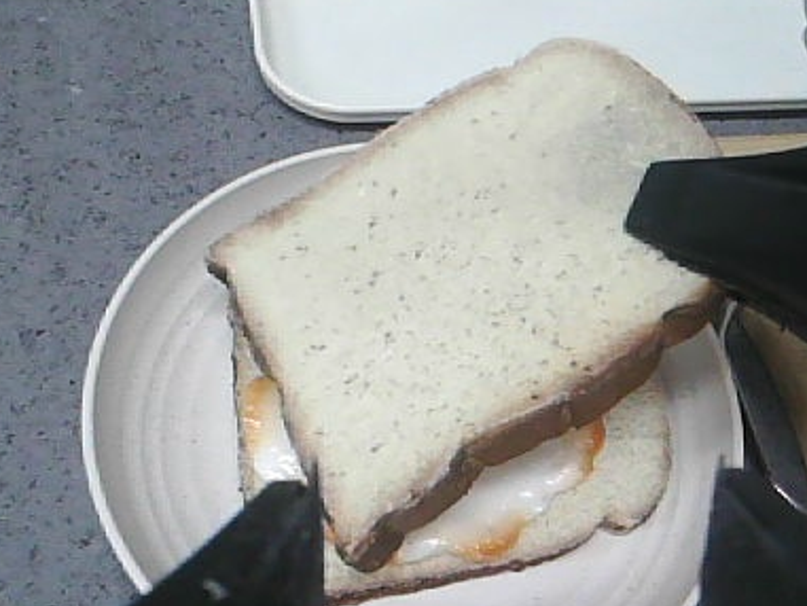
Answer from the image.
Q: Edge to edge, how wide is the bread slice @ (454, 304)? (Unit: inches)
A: Approximately 3.9 inches
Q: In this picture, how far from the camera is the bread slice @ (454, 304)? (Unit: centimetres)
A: Approximately 26.5 centimetres
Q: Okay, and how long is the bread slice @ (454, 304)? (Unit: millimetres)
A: Approximately 141 millimetres
